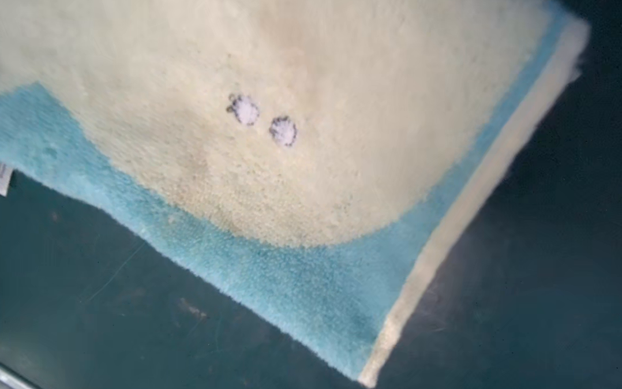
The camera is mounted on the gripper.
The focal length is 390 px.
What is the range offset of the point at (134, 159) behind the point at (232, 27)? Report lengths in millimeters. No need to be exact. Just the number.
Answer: 31
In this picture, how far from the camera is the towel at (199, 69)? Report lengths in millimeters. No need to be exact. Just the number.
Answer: 127
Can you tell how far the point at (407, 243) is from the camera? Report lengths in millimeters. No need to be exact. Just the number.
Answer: 121
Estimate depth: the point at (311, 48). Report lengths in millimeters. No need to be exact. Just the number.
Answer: 110
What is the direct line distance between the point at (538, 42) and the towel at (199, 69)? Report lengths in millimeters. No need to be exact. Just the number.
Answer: 96
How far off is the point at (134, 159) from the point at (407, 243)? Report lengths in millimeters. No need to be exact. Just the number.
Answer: 103
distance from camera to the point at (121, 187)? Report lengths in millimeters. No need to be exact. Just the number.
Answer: 151
